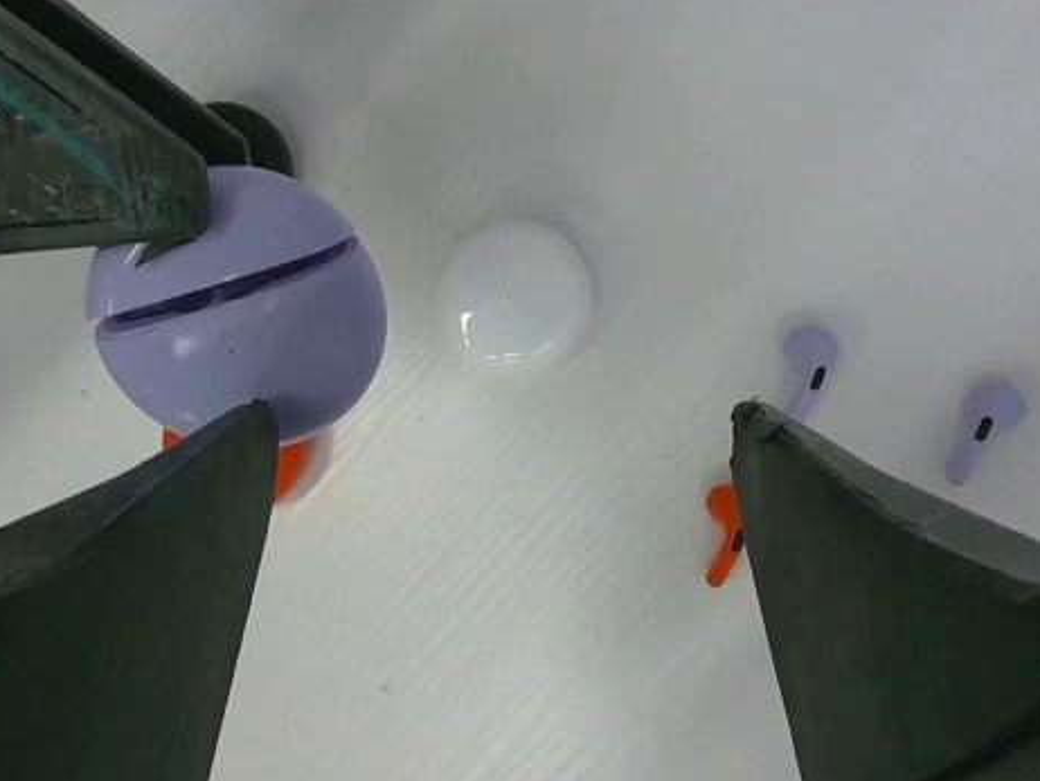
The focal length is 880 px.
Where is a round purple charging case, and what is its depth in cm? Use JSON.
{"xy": [266, 307], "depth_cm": 13.9}
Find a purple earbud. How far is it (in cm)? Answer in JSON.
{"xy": [996, 406], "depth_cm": 26.4}
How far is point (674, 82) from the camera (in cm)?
28.6
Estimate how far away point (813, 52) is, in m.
0.280
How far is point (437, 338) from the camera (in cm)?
29.6
